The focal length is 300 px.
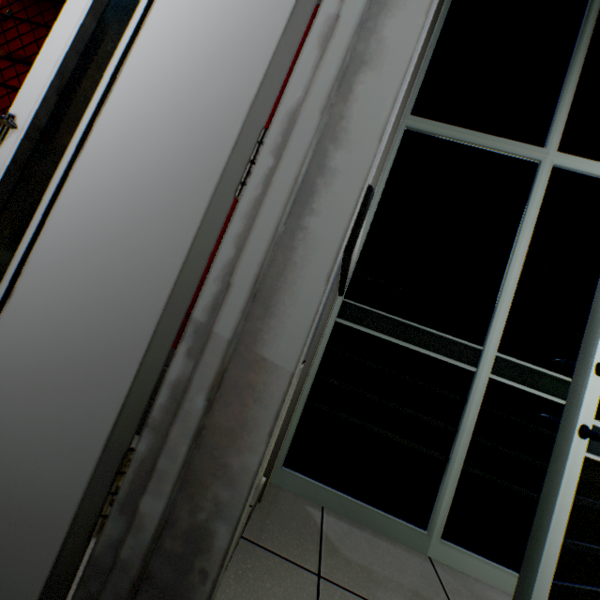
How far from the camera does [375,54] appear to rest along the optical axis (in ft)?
2.23

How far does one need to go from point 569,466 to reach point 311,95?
53.2 inches

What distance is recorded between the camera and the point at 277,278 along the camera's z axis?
62 cm

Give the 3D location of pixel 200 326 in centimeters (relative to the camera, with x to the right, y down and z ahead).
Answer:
(-21, 6, 63)

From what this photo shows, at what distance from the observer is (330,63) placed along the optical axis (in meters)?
0.65

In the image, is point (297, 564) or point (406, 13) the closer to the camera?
point (406, 13)

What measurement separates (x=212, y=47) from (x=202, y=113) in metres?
0.19

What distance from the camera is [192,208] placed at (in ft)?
1.99

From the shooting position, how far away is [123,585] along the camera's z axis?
0.54 meters

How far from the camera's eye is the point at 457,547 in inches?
52.5

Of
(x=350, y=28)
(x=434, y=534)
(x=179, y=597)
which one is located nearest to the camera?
(x=179, y=597)

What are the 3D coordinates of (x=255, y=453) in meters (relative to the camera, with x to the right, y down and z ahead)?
(-0.09, 0.29, 0.58)

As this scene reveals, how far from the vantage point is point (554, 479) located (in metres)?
0.99

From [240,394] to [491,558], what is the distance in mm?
1545

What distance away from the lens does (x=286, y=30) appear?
65cm

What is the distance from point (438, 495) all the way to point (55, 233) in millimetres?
1749

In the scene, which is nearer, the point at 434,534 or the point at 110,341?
the point at 110,341

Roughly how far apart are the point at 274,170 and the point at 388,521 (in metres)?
1.55

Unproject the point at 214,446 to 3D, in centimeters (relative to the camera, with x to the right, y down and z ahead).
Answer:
(-17, 29, 59)

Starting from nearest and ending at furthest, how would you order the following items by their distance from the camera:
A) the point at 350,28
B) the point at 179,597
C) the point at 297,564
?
the point at 179,597 < the point at 350,28 < the point at 297,564

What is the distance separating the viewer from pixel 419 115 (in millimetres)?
1685

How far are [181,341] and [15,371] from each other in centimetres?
41

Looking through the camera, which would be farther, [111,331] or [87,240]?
[87,240]
